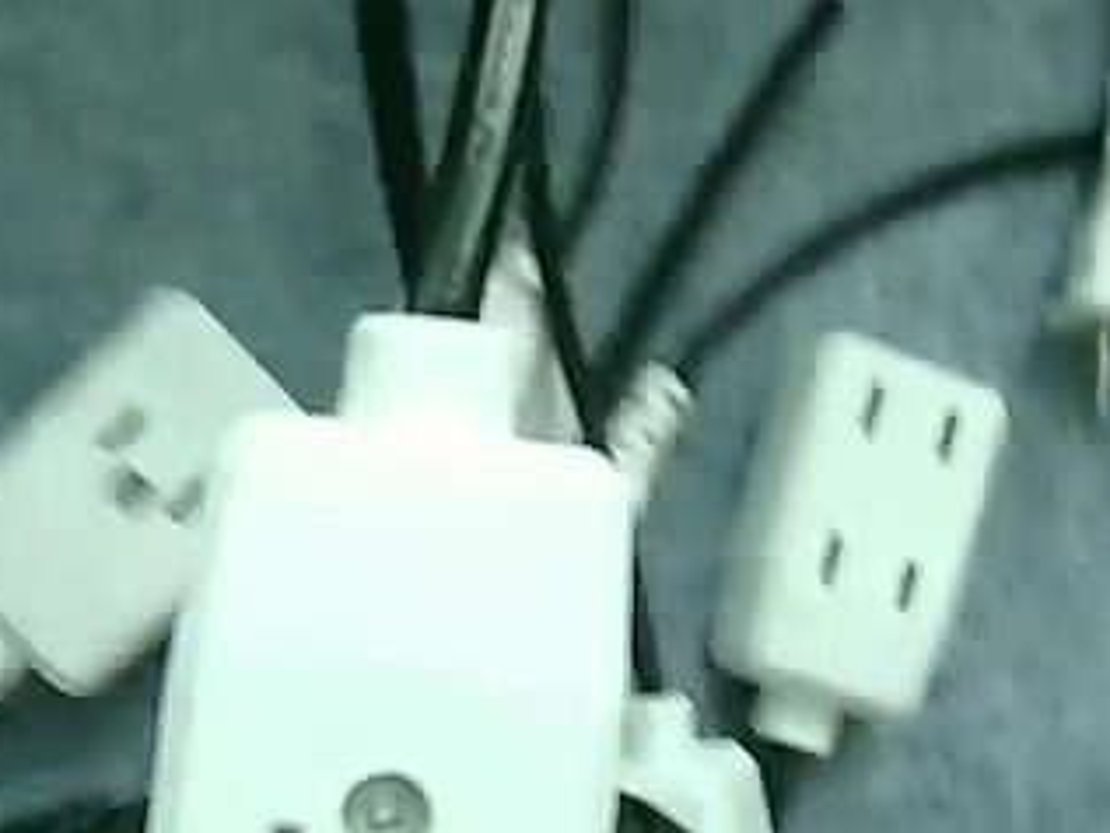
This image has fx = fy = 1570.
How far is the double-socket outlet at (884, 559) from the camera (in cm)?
20.8
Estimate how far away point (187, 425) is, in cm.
20.2
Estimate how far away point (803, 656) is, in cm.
20.8
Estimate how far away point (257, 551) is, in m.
0.114
